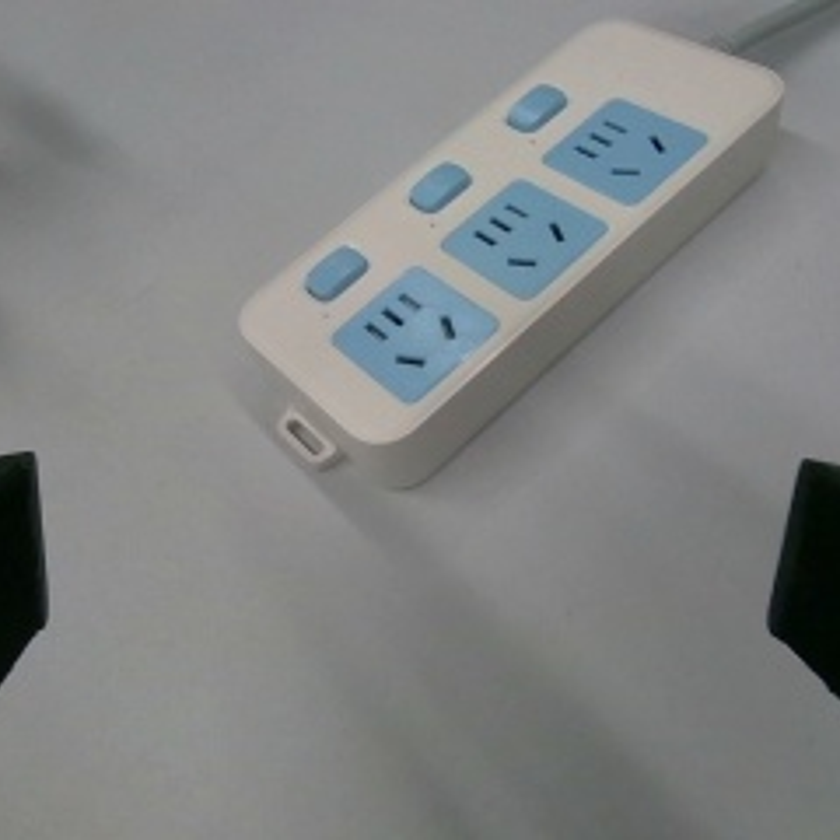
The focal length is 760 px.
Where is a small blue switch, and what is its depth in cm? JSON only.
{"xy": [341, 267], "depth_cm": 22.0}
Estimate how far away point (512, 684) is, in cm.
18.2
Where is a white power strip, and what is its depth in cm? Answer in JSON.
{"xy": [407, 323], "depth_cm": 20.7}
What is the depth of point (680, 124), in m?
0.218
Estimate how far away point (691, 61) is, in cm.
23.0
